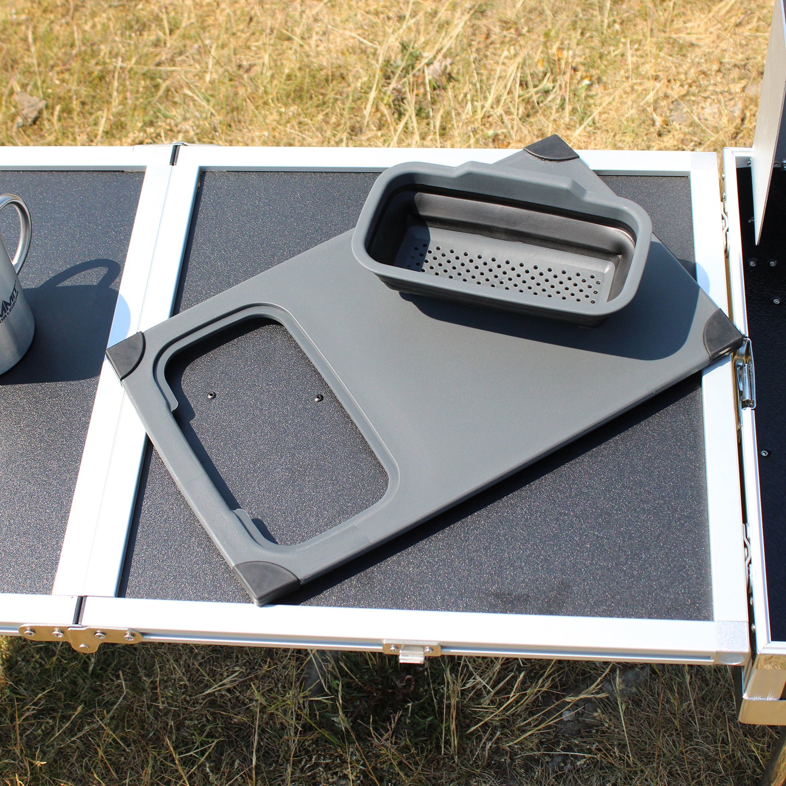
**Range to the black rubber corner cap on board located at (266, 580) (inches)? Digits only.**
29.8

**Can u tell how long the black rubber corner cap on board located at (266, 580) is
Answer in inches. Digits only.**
1.8

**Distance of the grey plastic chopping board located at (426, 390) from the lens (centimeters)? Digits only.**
81.1

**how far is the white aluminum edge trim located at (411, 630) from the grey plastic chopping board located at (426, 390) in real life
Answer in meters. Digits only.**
0.167

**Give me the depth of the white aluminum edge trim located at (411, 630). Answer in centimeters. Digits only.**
76.9

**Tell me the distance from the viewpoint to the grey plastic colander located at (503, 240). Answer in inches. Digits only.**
33.9

